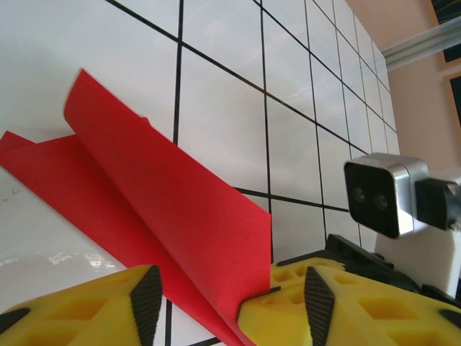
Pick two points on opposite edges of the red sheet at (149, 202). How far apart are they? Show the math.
Real size ≈ 12.4 cm
Opposite edges: (66, 137), (264, 291)
Size in the image = √((264 - 66)² + (291 - 137)²) = 251 px
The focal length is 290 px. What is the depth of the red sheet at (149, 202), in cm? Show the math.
Depth = focal length × real size / size in the image = 290 × 12.4 / 251 = 14.3 cm
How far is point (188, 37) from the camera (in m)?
0.210
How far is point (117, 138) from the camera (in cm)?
12.2
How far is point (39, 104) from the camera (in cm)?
13.1
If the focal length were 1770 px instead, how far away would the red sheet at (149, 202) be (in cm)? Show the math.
Depth = focal length × real size / size in the image = 1770 × 12.4 / 251 = 87.4 cm
